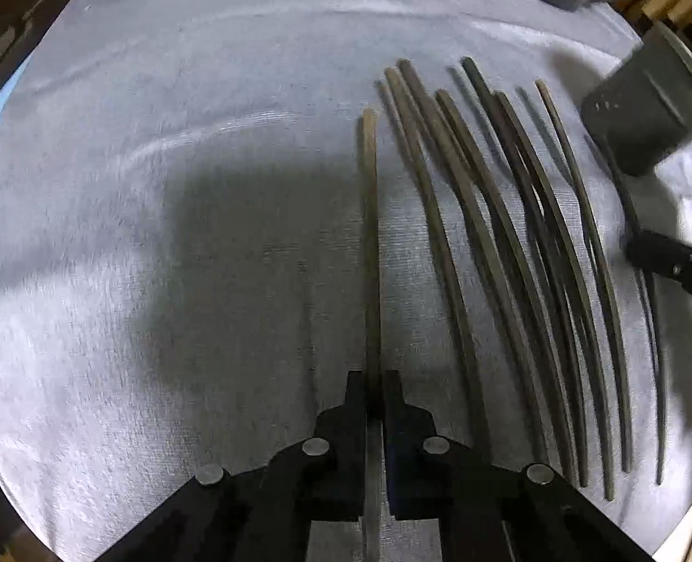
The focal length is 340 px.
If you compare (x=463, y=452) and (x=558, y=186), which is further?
(x=558, y=186)

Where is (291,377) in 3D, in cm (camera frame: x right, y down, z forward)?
(-2.0, 3.6, 12.1)

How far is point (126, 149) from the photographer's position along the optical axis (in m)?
0.14

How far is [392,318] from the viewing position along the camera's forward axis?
13.0 centimetres

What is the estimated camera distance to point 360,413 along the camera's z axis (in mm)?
90

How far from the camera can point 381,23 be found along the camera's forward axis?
0.566ft

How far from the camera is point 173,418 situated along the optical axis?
0.11 m

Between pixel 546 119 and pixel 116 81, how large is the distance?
0.27 meters

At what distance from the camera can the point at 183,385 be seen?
0.377ft

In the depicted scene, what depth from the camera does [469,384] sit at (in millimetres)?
125

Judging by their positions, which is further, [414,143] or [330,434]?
[414,143]

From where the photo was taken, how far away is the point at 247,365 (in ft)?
0.39

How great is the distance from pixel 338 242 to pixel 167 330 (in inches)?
3.03

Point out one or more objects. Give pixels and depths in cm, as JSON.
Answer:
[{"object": "grey cloth", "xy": [148, 191], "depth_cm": 13.1}]

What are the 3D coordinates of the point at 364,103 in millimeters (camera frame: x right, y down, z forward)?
(8, -89, 153)

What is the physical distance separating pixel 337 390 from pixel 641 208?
0.22 meters

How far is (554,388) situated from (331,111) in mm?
166

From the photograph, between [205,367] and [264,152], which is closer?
[205,367]
